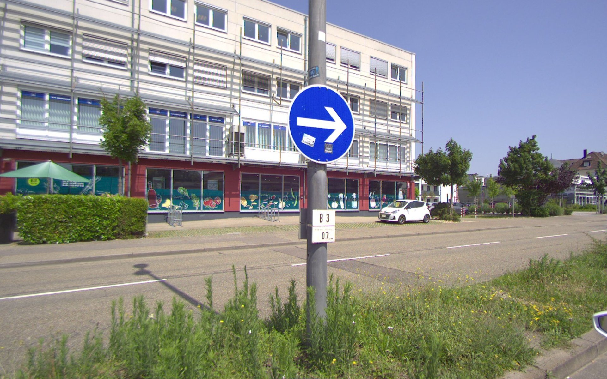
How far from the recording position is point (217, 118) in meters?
19.3

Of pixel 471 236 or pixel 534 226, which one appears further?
pixel 534 226

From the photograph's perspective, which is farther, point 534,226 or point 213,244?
point 534,226

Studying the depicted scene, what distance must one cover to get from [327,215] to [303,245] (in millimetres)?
11209

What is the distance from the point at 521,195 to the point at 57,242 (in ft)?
110

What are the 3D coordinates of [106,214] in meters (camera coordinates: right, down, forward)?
(-7.05, 0.78, 11.01)

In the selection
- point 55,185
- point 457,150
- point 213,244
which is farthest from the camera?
point 457,150

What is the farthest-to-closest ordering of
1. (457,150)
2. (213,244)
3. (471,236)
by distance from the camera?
(457,150) > (471,236) > (213,244)

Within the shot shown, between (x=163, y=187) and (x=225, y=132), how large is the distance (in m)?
4.87

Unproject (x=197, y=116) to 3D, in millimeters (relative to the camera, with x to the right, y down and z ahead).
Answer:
(-6499, -4367, 18736)

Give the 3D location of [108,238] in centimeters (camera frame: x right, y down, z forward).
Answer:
(-696, 157, 1098)

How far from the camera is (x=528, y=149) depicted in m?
28.8

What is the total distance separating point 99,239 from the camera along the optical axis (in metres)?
10.8

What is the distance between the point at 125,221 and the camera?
11.4m

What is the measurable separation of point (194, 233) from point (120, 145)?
4.32 m

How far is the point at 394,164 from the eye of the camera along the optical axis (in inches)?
1069

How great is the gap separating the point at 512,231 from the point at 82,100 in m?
22.1

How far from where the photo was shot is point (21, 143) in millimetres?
13725

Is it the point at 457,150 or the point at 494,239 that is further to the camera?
the point at 457,150

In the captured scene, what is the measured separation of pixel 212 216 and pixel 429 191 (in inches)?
2127

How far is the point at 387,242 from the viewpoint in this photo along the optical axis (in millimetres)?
11307

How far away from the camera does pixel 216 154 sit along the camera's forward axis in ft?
63.3

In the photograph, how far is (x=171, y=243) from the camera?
10.1 metres
